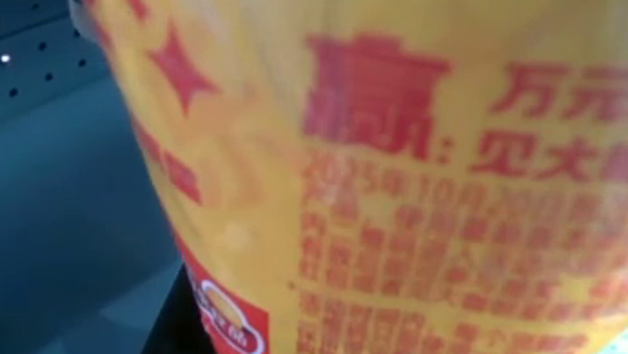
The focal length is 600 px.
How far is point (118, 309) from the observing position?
306 millimetres

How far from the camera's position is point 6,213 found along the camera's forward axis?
333 mm

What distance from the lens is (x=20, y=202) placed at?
1.115 ft

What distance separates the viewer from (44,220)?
334 mm

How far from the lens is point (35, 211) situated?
338mm

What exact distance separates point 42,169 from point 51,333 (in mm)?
112

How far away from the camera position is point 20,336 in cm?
28.6

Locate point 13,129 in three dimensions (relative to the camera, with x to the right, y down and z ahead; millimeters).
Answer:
(-191, -30, 376)

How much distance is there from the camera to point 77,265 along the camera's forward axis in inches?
12.54

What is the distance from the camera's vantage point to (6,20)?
346 mm

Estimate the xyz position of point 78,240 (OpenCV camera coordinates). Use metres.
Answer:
(-0.131, 0.035, 0.329)

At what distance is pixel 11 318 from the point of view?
29.1cm

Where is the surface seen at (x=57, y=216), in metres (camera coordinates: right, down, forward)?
(-0.147, 0.023, 0.337)
